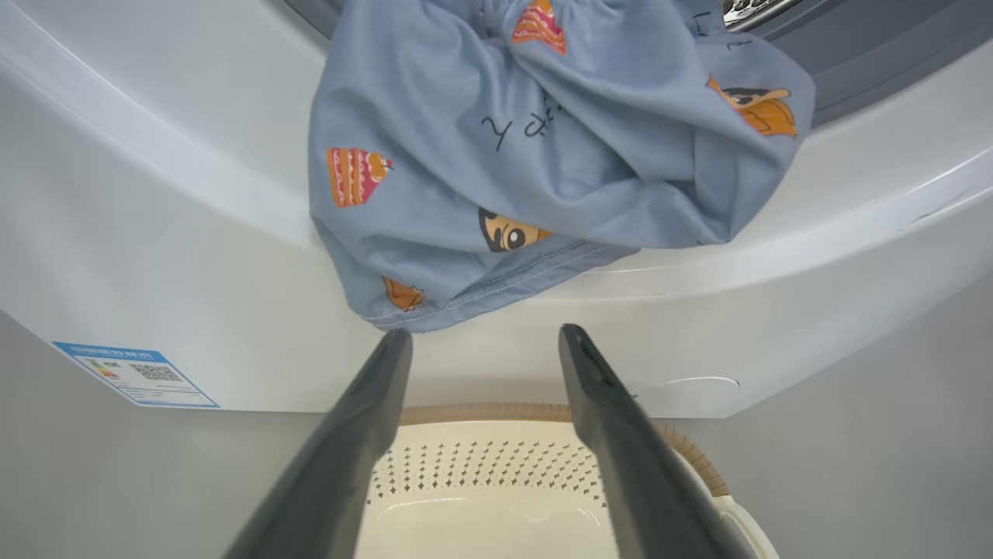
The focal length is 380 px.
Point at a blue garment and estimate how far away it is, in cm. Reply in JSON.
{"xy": [549, 134], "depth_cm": 13.4}
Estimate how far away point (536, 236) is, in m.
0.153
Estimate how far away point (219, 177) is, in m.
0.141
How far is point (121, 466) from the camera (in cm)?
29.4
